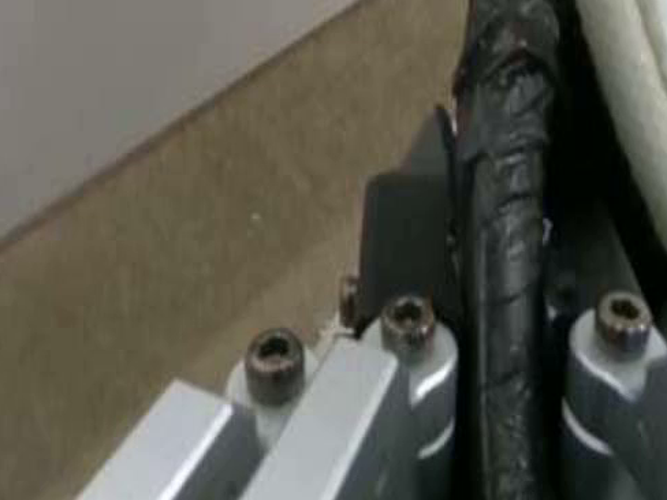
| the spot at (93, 272) ↔ the spot at (63, 320) distance (cm) | 3.4 |
| distance from camera to the spot at (63, 320) (cm) | 52.4 |
| the spot at (228, 67) camera range (cm) | 59.2 |
